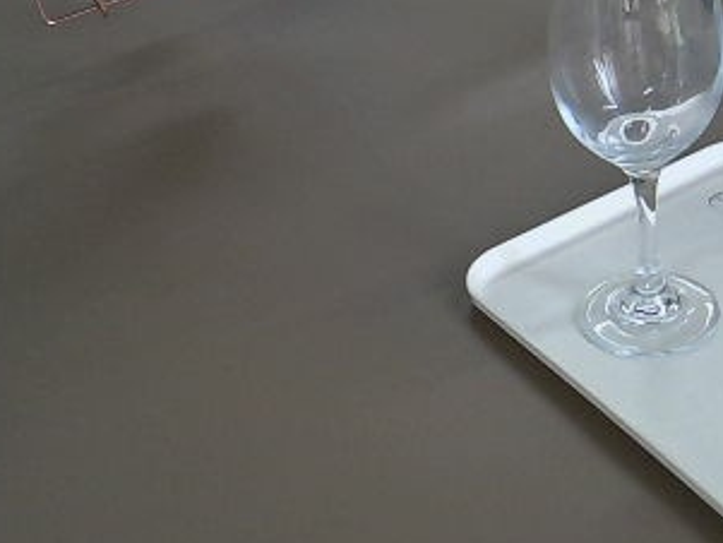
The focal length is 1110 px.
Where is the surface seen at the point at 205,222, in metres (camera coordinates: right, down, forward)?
(-0.107, -0.034, 0.753)

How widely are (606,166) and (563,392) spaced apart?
21.3 cm

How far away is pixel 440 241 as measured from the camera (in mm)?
682

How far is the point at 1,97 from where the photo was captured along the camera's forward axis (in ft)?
3.305

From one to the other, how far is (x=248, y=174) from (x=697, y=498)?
0.424 meters

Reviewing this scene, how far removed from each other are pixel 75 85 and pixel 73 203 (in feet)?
0.731

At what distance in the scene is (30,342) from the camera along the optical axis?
2.218ft

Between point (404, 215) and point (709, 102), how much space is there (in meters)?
0.261

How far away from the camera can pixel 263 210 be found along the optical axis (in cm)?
75.4

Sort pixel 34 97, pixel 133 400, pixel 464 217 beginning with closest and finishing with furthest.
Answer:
pixel 133 400 < pixel 464 217 < pixel 34 97

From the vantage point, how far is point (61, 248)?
2.500 feet

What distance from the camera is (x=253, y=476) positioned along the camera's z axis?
544 millimetres

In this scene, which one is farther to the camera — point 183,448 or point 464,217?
point 464,217

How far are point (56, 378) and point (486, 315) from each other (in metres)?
0.251

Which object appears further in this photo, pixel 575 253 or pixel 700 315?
pixel 575 253

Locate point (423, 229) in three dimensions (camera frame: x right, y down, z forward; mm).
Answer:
(39, -26, 697)

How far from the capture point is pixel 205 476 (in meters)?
0.550

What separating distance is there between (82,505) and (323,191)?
295 mm

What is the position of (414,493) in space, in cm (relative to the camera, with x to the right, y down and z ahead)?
(2.4, 10.3, 51.5)

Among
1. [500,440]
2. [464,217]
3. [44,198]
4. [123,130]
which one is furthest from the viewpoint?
[123,130]

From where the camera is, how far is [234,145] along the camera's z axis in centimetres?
84.0

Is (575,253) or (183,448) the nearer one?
(183,448)

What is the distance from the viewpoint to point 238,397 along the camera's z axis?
0.596 meters
